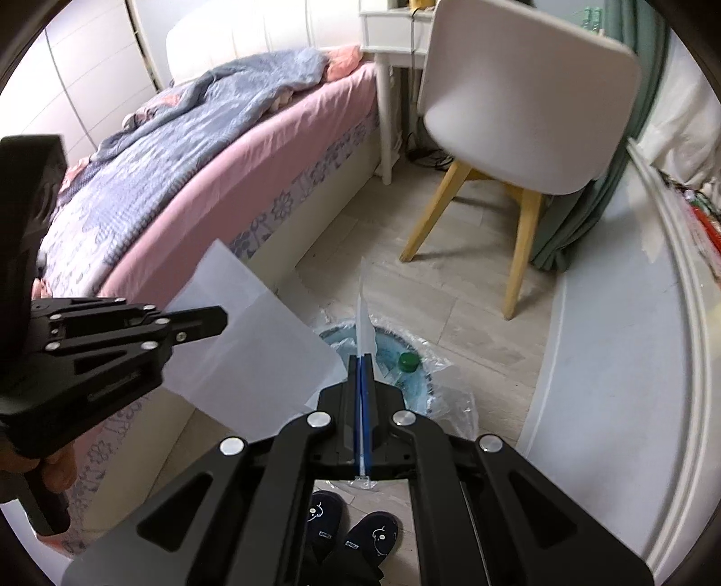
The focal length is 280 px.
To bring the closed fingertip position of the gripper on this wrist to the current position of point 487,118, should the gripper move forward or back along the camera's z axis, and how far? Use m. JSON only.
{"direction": "forward", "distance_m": 0.256}

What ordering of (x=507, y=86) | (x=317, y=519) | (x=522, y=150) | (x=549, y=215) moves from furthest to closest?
(x=549, y=215) > (x=317, y=519) > (x=522, y=150) > (x=507, y=86)

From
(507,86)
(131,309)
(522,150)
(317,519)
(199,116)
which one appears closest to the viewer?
(131,309)

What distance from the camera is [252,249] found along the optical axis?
688 mm

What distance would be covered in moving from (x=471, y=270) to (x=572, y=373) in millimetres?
486

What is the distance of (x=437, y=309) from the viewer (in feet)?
2.680

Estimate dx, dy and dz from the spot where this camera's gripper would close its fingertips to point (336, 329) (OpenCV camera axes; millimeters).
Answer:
(-36, 17, 334)

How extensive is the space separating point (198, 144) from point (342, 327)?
671mm

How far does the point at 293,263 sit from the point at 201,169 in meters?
0.463

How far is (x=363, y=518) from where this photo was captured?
0.536 metres

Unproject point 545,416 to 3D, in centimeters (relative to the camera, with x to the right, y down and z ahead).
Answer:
(47.7, 30.1, 53.2)

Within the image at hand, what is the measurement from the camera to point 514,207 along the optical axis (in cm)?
101.7

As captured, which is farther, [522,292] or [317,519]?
[522,292]

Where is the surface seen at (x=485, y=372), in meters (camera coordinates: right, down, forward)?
(0.362, 0.213, 0.706)

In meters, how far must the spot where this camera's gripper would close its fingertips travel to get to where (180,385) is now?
0.121

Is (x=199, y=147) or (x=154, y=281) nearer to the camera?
(x=154, y=281)

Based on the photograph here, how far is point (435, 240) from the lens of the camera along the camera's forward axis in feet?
3.116

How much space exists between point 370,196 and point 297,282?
487 mm

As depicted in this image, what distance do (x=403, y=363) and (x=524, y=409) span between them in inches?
20.11

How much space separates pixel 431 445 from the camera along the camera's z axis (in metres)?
0.064

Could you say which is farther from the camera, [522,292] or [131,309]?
[522,292]

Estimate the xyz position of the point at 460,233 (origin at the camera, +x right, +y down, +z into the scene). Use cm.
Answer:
(38.2, -23.8, 96.0)

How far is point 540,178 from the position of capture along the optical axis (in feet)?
1.444

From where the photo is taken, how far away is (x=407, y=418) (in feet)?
0.250

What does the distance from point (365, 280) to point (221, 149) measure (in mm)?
584

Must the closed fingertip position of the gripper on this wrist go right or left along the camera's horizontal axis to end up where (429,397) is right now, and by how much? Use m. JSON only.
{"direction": "right", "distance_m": 0.108}

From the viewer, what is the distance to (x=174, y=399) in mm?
614
